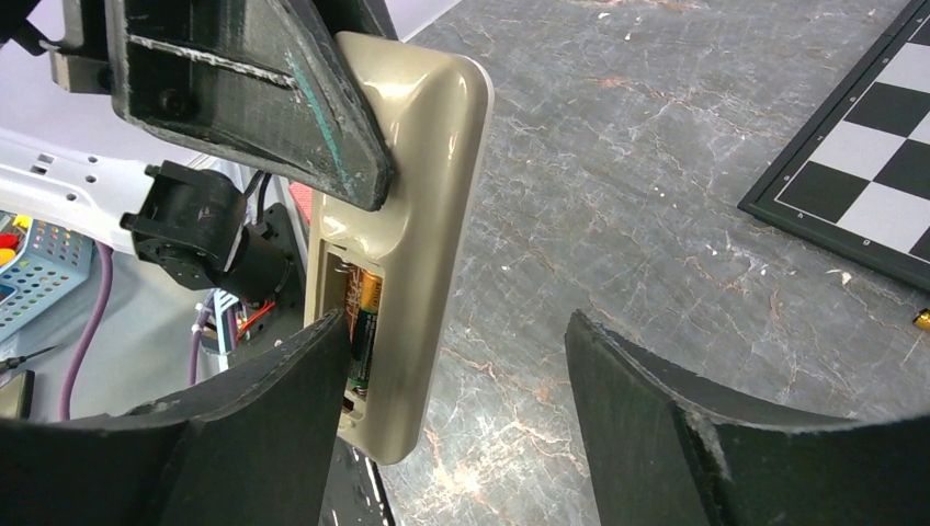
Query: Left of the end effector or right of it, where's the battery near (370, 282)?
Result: Left
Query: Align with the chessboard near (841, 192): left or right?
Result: Right
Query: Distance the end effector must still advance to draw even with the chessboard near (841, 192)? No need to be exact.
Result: 5 in
